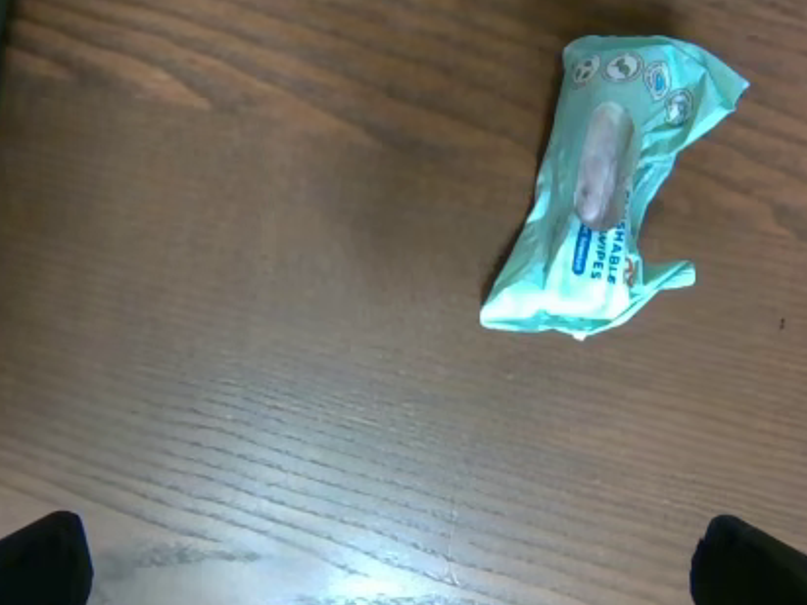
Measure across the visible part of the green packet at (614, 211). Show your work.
Actual size ≈ 11.0 cm
Edges: (575, 335), (669, 40)
Size in the image = sqrt((669 - 575)^2 + (335 - 40)^2) = 310 px
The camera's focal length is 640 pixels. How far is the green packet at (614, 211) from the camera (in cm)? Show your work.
Distance = focal length * actual size / size in the image = 640 * 11.0 / 310 = 22.7 cm
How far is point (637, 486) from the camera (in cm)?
27.3
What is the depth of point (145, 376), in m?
0.272
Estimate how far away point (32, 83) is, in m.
0.267
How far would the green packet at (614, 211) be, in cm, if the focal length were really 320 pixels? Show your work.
Distance = focal length * actual size / size in the image = 320 * 11.0 / 310 = 11.4 cm
